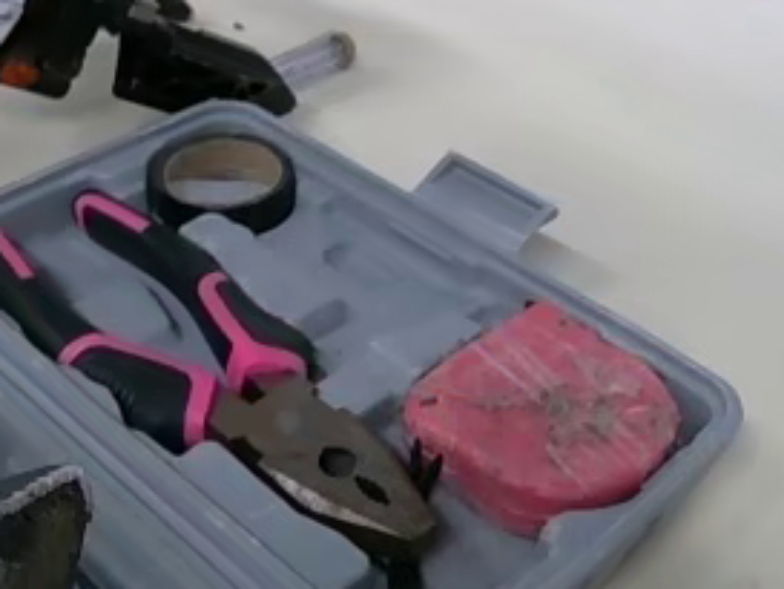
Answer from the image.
To put the tape roll at (234, 176) at the pliers at (302, 446), which way in the frame must it move? Answer with up or down. Down.
is a 0.8 inches opening between the fingers too small for the tape roll at (234, 176)? Yes.
Horizontal centring check: should the tape roll at (234, 176) move left or right, with the camera held still? Right.
